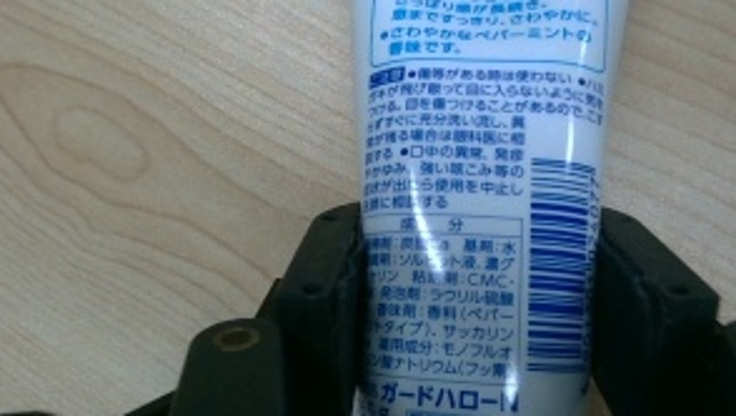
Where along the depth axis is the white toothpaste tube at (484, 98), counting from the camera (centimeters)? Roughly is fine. 8 cm.
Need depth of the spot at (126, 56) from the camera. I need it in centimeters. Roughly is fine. 13 cm.
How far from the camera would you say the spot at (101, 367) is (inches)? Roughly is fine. 5 in.
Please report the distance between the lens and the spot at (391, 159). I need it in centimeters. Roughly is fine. 8 cm.
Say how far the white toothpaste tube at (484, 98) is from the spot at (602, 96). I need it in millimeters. 18 mm.
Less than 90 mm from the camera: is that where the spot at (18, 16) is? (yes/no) No.
